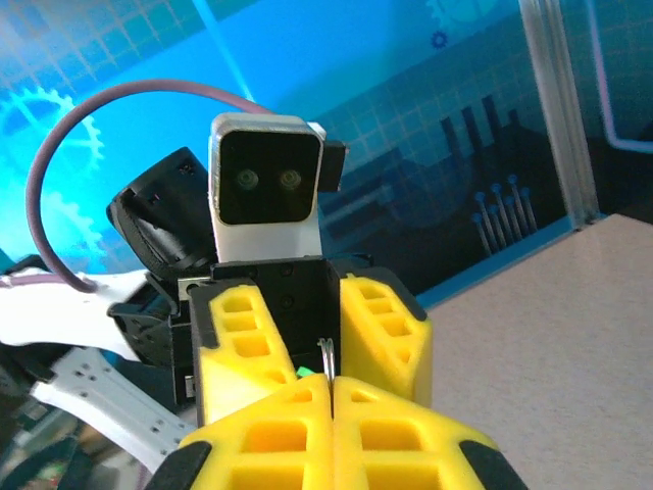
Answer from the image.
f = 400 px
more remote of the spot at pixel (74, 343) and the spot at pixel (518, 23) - The spot at pixel (518, 23).
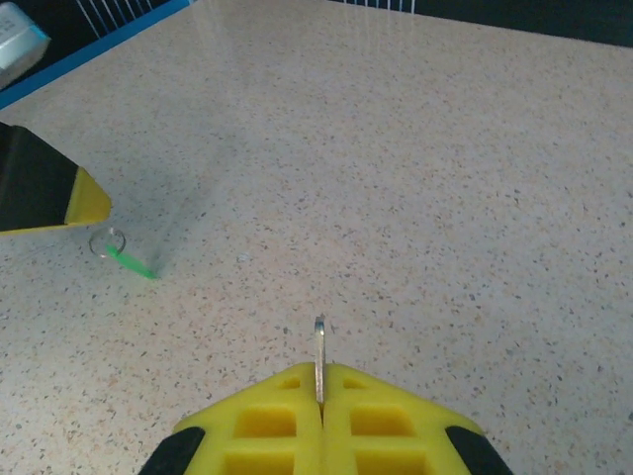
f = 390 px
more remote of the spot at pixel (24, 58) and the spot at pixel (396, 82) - The spot at pixel (396, 82).
